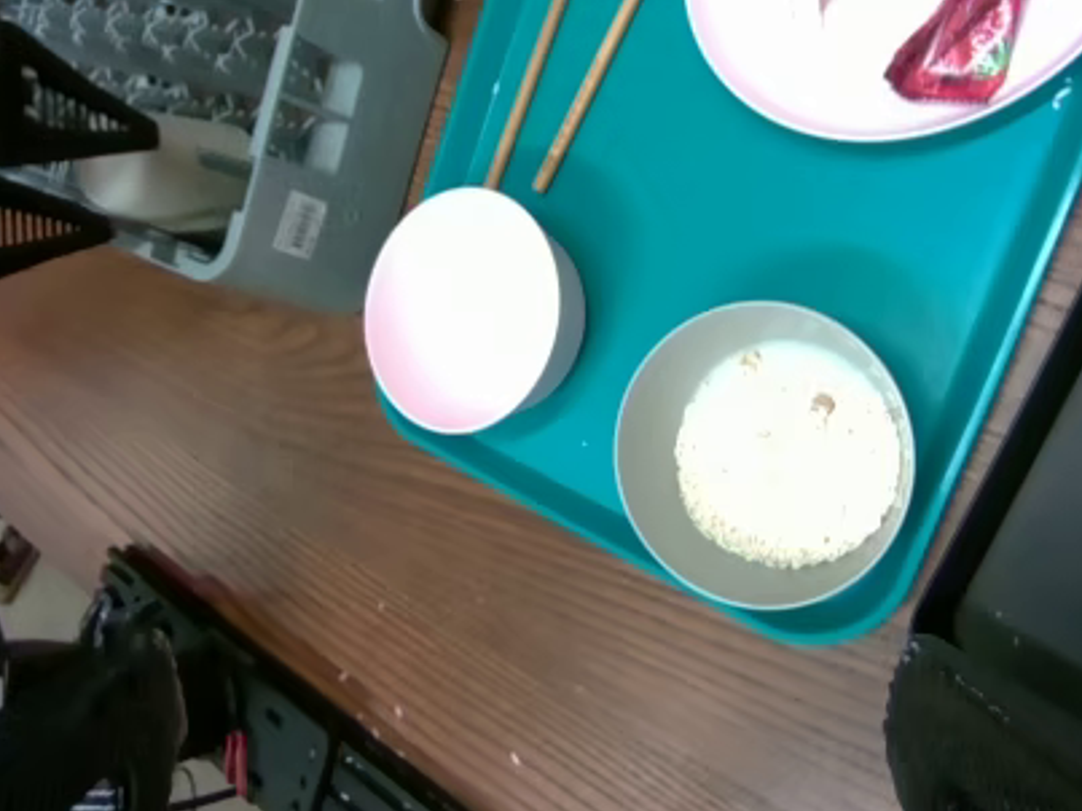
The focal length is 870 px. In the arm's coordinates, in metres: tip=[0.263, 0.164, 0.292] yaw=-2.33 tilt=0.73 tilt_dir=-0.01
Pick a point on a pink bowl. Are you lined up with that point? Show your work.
Pink bowl: pixel (473, 307)
Going straight down, the gripper lands at: (916, 510)
Offset right in the picture ≈ -0.210 m
Offset up in the picture ≈ 0.094 m
Picture right, in the arm's axes = (cos(yaw), sin(yaw)) = (cos(-2.33), sin(-2.33)) = (-0.688, -0.725)
Picture up, in the arm's axes = (-sin(yaw), cos(yaw)) = (0.725, -0.688)
Move = offset right × picture right + offset up × picture up = -0.210 × (-0.688, -0.725) + 0.094 × (0.725, -0.688) = (0.213, 0.088) m
Target = tip + move = (0.263, 0.164) + (0.213, 0.088) = (0.476, 0.252) m
Length of the move = √(0.213² + 0.088²) = 0.230 m
Lined up (within 0.02 m)? 0.230 ≥ 0.02, so no
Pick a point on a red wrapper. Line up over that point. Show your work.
Red wrapper: pixel (951, 60)
Going straight down, the gripper lands at: (916, 510)
Offset right in the picture ≈ 0.019 m
Offset up in the picture ≈ 0.176 m
Picture right, in the arm's axes = (cos(yaw), sin(yaw)) = (cos(-2.33), sin(-2.33)) = (-0.688, -0.725)
Picture up, in the arm's axes = (-sin(yaw), cos(yaw)) = (0.725, -0.688)
Move = offset right × picture right + offset up × picture up = 0.019 × (-0.688, -0.725) + 0.176 × (0.725, -0.688) = (0.115, -0.135) m
Target = tip + move = (0.263, 0.164) + (0.115, -0.135) = (0.378, 0.029) m
Length of the move = √(0.115² + (-0.135)²) = 0.177 m
Lined up to begin with (within 0.02 m)? 0.177 ≥ 0.02, so no
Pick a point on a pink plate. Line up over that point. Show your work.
Pink plate: pixel (820, 95)
Going straight down, the gripper lands at: (916, 510)
Offset right in the picture ≈ -0.034 m
Offset up in the picture ≈ 0.176 m
Picture right, in the arm's axes = (cos(yaw), sin(yaw)) = (cos(-2.33), sin(-2.33)) = (-0.688, -0.725)
Picture up, in the arm's axes = (-sin(yaw), cos(yaw)) = (0.725, -0.688)
Move = offset right × picture right + offset up × picture up = -0.034 × (-0.688, -0.725) + 0.176 × (0.725, -0.688) = (0.151, -0.096) m
Target = tip + move = (0.263, 0.164) + (0.151, -0.096) = (0.414, 0.068) m
Length of the move = √(0.151² + (-0.096)²) = 0.179 m
Lined up to begin with (within 0.02 m)? 0.179 ≥ 0.02, so no
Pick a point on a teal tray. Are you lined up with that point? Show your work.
Teal tray: pixel (707, 208)
Going straight down, the gripper lands at: (916, 510)
Offset right in the picture ≈ -0.089 m
Offset up in the picture ≈ 0.135 m
Picture right, in the arm's axes = (cos(yaw), sin(yaw)) = (cos(-2.33), sin(-2.33)) = (-0.688, -0.725)
Picture up, in the arm's axes = (-sin(yaw), cos(yaw)) = (0.725, -0.688)
Move = offset right × picture right + offset up × picture up = -0.089 × (-0.688, -0.725) + 0.135 × (0.725, -0.688) = (0.159, -0.028) m
Target = tip + move = (0.263, 0.164) + (0.159, -0.028) = (0.422, 0.136) m
Length of the move = √(0.159² + (-0.028)²) = 0.161 m
Lined up (within 0.02 m)? 0.161 ≥ 0.02, so no
